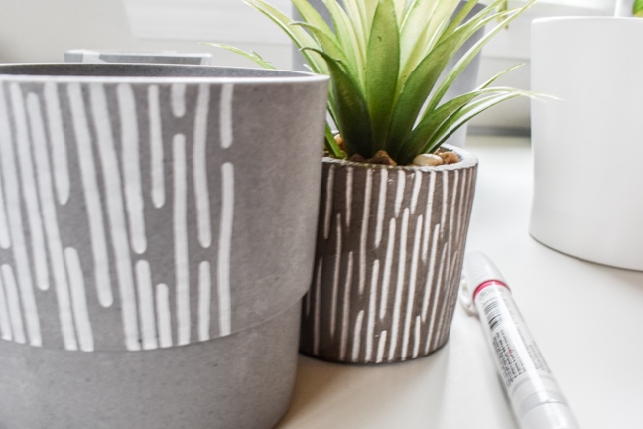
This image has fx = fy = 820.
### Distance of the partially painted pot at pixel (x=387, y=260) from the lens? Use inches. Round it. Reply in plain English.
In camera coordinates, the partially painted pot at pixel (x=387, y=260) has a depth of 14 inches.

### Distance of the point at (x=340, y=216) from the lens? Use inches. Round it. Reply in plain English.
In camera coordinates, the point at (x=340, y=216) has a depth of 14 inches.

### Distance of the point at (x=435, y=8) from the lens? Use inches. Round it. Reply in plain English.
In camera coordinates, the point at (x=435, y=8) has a depth of 14 inches.

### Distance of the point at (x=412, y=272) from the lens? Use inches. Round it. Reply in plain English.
In camera coordinates, the point at (x=412, y=272) has a depth of 14 inches.

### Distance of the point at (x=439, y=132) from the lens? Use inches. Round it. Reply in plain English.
In camera coordinates, the point at (x=439, y=132) has a depth of 15 inches.

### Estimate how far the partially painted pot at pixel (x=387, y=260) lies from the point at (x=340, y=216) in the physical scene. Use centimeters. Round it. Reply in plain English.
The vector from the point at (x=340, y=216) to the partially painted pot at pixel (x=387, y=260) has a length of 3 centimeters.

